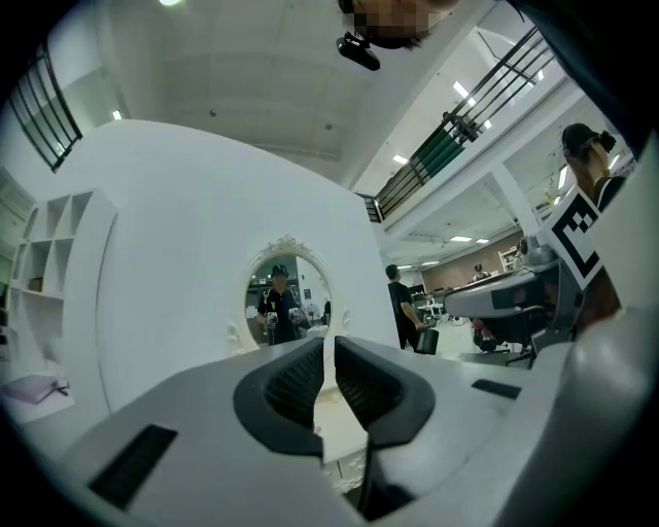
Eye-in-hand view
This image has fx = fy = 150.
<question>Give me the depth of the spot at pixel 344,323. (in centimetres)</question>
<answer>83.7 cm</answer>
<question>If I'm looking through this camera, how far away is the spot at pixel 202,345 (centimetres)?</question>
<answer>58.3 cm</answer>
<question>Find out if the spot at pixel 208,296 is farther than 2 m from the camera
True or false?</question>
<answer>false</answer>
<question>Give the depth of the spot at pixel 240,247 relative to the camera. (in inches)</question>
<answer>32.2 in</answer>
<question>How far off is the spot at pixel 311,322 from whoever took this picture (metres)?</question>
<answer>0.836 m</answer>
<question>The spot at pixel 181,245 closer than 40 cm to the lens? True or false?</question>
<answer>false</answer>
